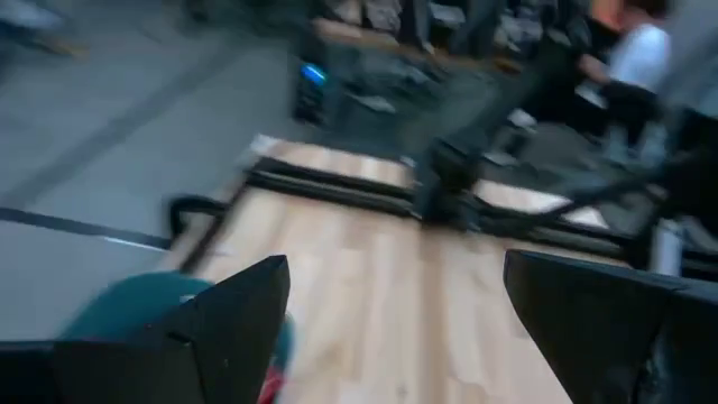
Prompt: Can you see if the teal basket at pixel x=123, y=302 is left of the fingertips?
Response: Yep.

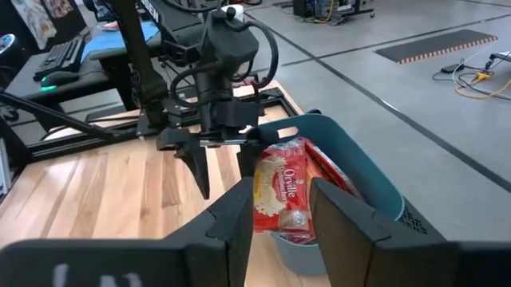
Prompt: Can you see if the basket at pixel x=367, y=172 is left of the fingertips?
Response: Nope.

